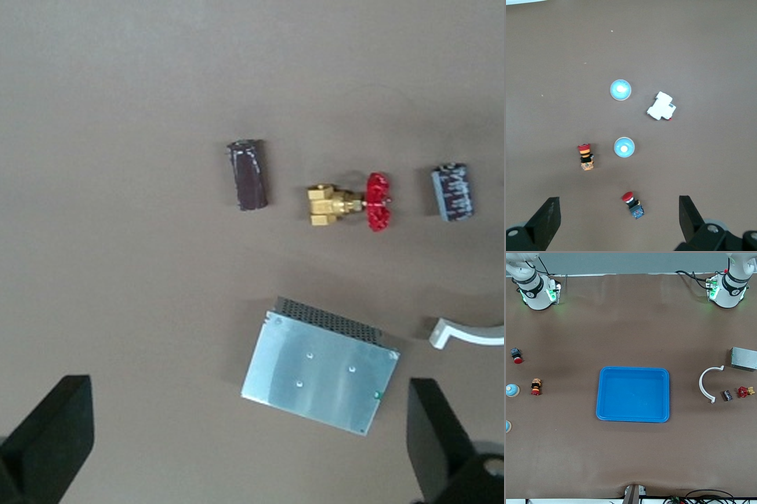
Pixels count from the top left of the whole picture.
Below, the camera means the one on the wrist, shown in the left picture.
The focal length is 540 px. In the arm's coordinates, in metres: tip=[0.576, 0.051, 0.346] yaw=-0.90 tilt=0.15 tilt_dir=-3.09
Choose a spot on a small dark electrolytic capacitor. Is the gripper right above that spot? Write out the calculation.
Small dark electrolytic capacitor: at (452, 189)
Going straight down, the gripper lands at: (305, 192)
Error right in the picture ≈ 0.129 m
Error up in the picture ≈ 0.008 m
Picture right, in the arm's axes = (cos(yaw), sin(yaw)) = (cos(-0.90), sin(-0.90)) = (0.622, -0.783)
Picture up, in the arm's axes = (-sin(yaw), cos(yaw)) = (0.783, 0.622)
Move = error right · picture right + error up · picture up = 0.129 · (0.622, -0.783) + 0.008 · (0.783, 0.622) = (0.087, -0.096) m
New position = tip + move = (0.576, 0.051) + (0.087, -0.096) = (0.663, -0.045) m
Length of the move = √(0.087² + (-0.096)²) = 0.130 m
Lined up (within 0.02 m)? 0.130 ≥ 0.02, so no
